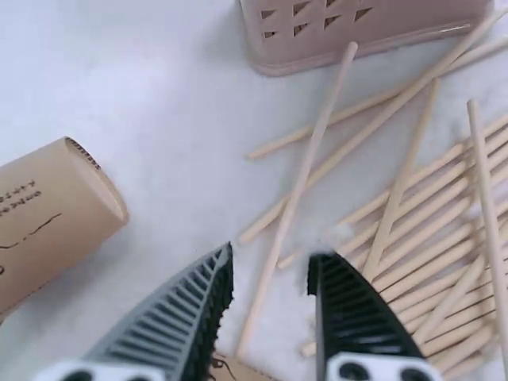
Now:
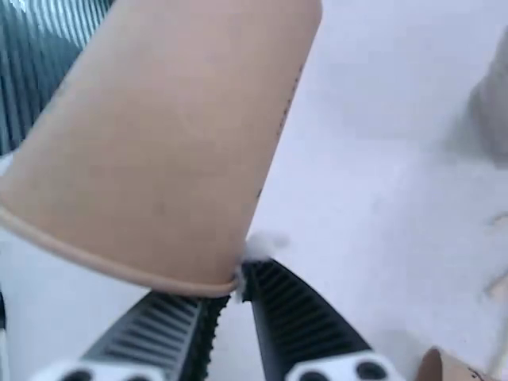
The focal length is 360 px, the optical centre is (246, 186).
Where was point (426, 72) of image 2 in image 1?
out of view
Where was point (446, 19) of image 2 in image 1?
out of view
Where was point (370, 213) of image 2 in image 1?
[119, 123]
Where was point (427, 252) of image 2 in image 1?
[187, 174]
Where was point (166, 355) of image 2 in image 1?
on the gripper
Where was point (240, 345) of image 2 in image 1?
out of view
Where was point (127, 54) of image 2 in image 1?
out of view
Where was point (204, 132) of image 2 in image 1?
out of view
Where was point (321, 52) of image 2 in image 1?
out of view
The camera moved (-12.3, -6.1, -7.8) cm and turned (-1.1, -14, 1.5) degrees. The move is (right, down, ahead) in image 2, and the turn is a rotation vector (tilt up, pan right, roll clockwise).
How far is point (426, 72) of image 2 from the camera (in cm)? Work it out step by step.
Same point in image 1: out of view, so can't triangulate
Depth ≈ 29.4 cm
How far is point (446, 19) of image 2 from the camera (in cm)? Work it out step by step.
Same point in image 1: out of view, so can't triangulate
Depth ≈ 29.3 cm
